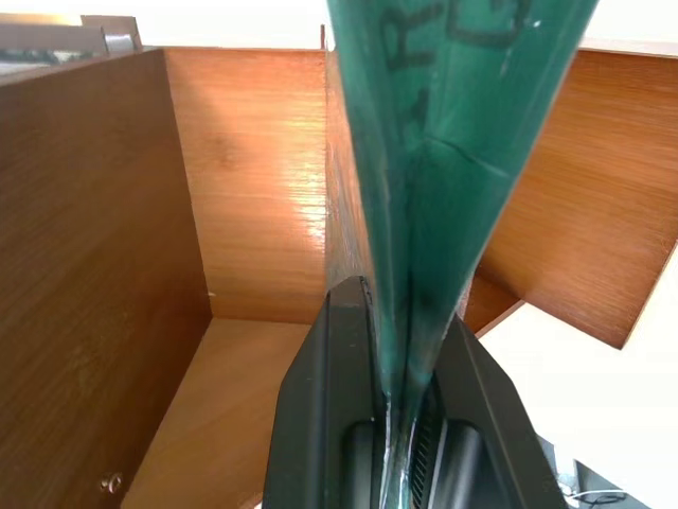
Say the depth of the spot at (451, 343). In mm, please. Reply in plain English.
The camera is 72 mm from the spot at (451, 343).
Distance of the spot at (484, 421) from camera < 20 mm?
no
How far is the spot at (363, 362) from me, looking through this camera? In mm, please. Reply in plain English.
Close to 65 mm.
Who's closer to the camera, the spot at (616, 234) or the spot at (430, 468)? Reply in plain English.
I'd say the spot at (430, 468).
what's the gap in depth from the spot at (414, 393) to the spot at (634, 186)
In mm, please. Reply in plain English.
Estimated 171 mm.
